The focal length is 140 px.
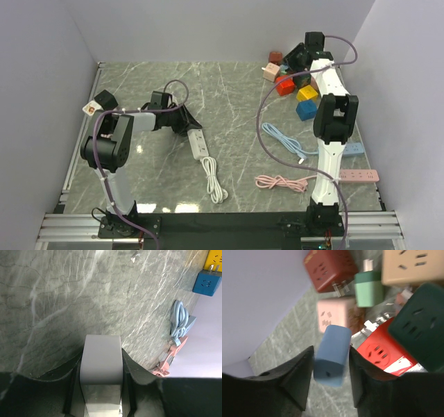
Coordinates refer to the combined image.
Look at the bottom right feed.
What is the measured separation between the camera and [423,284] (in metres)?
0.106

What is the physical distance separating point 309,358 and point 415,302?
10.3cm

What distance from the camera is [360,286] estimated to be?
7.25 inches

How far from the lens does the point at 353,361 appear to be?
0.107 metres

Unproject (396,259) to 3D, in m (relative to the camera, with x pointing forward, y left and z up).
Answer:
(0.129, -0.058, 0.070)

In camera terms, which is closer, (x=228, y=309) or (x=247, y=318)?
(x=228, y=309)

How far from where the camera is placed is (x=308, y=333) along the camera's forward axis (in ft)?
1.138

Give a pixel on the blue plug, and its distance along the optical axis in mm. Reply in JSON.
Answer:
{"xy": [332, 354], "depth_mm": 121}

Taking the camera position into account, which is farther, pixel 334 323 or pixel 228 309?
pixel 228 309

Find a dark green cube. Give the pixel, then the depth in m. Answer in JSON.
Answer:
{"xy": [420, 333], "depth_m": 0.111}

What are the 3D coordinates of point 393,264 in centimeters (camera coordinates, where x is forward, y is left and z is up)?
(13.1, -5.7, 6.6)

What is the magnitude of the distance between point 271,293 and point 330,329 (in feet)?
0.605

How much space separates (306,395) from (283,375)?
5.2 cm

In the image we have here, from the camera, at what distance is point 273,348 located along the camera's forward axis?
0.509 metres

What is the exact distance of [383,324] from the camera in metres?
0.167

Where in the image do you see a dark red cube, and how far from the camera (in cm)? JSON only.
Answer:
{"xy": [329, 267], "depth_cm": 18.4}

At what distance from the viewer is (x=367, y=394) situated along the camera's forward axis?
0.203 ft

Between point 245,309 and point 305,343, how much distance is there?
157 mm

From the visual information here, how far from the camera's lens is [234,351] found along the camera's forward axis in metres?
0.512

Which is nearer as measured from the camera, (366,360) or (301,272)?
(366,360)

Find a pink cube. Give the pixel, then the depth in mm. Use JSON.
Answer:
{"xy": [334, 314], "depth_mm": 200}
